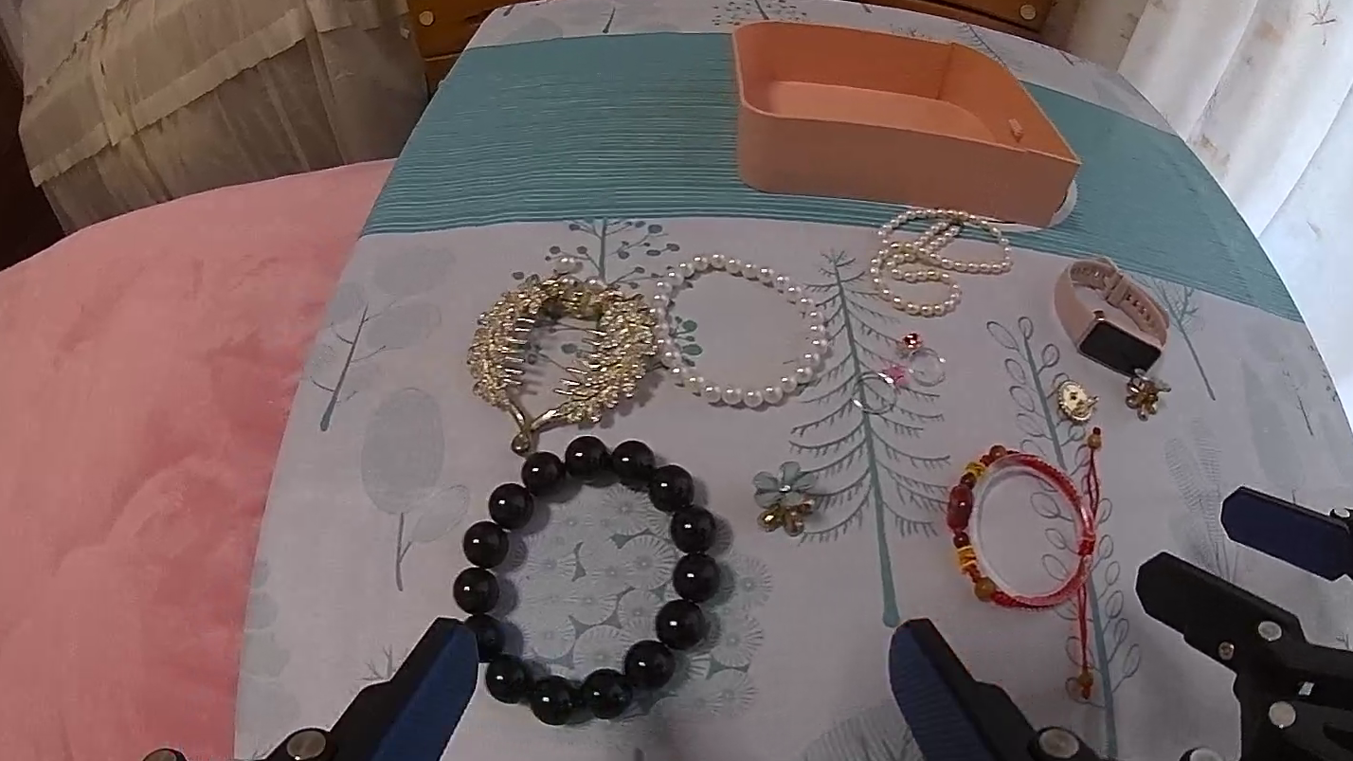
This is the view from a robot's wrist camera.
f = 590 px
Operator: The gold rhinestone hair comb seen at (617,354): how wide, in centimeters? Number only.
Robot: 7.1
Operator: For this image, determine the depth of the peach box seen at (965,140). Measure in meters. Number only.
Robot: 0.221
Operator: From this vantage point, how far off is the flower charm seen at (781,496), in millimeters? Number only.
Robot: 196
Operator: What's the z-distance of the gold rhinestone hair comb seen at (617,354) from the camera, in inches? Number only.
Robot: 8.2
